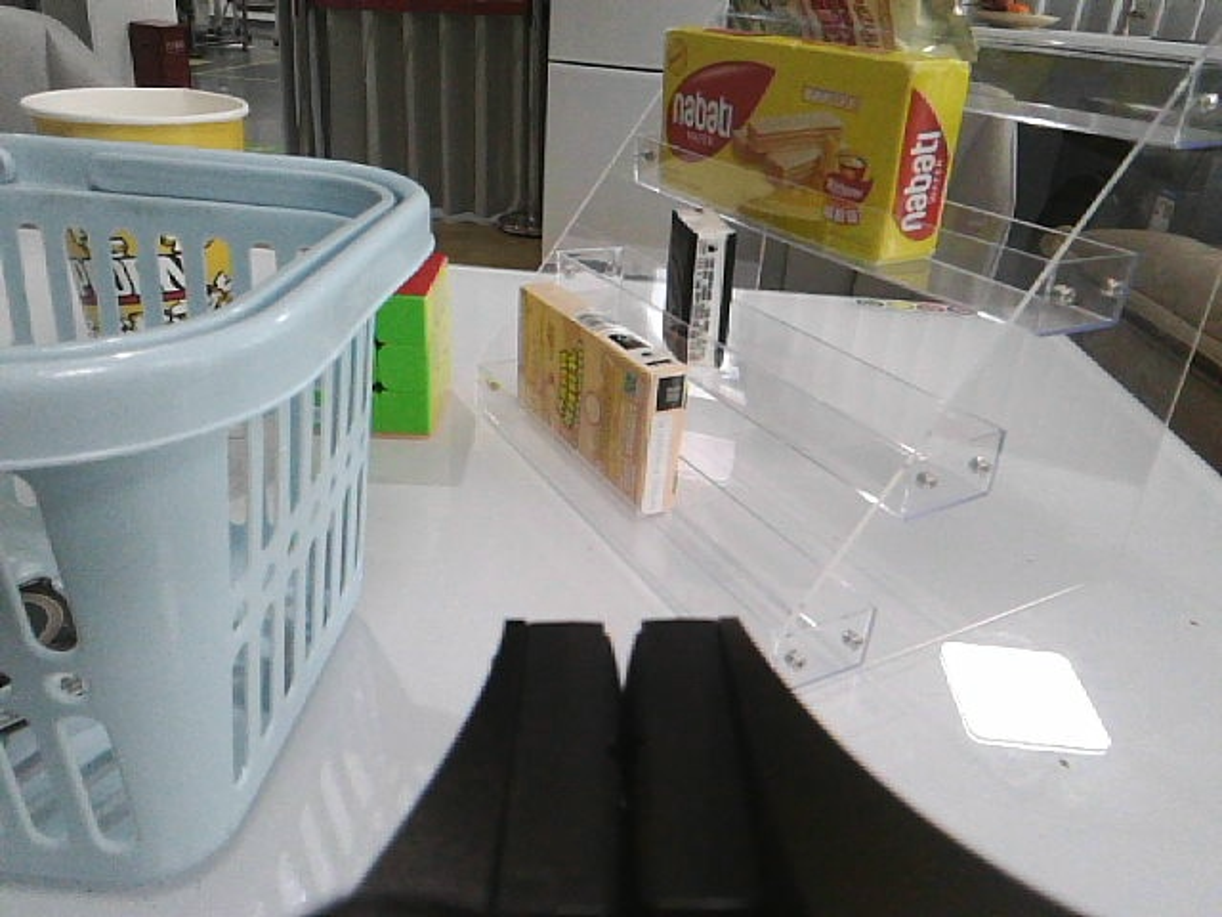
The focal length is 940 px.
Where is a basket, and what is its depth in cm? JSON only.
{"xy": [184, 457], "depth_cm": 21.5}
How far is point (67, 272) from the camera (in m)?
0.388
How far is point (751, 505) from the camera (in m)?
0.527
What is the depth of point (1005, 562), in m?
0.492
